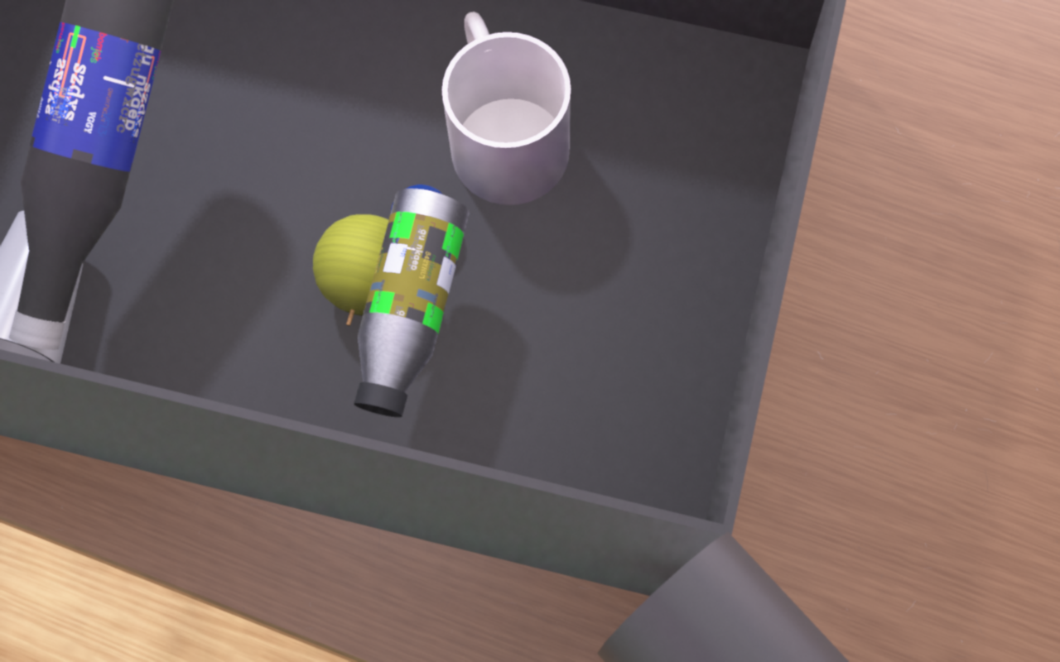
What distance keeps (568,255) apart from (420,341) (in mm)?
153

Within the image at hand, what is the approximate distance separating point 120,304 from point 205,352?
6.8 centimetres

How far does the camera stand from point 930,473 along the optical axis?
1006 mm

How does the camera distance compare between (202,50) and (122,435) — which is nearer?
(122,435)

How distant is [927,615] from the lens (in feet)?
3.21

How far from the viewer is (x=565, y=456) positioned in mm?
1011

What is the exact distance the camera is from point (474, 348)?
3.395 ft

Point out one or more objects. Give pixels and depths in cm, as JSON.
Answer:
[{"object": "mug", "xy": [507, 109], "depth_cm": 108.5}]

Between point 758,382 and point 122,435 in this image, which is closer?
point 758,382

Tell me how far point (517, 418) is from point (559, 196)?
157 mm

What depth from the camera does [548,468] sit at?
1.01 m

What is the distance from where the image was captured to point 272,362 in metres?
1.03

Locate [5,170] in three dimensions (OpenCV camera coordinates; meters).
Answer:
(-0.357, -0.109, 1.082)

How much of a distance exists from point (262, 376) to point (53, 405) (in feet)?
0.56

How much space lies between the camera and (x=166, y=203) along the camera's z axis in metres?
1.07

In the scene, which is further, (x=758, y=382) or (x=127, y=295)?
(x=127, y=295)

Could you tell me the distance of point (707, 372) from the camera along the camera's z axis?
3.369ft

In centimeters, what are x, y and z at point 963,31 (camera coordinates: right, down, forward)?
(30.1, -20.9, 110.6)
